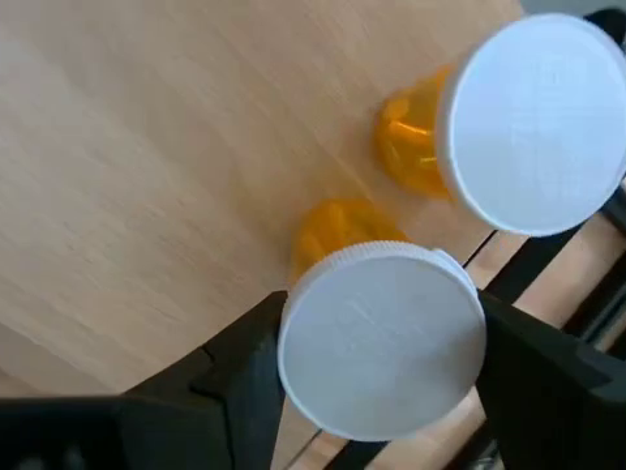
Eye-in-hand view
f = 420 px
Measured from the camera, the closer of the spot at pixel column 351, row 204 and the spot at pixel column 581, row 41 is the spot at pixel column 581, row 41.
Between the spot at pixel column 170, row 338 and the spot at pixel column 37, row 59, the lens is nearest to the spot at pixel column 37, row 59.
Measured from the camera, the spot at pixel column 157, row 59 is 13.0 cm away.
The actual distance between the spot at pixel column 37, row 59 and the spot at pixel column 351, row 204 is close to 10.3 cm.
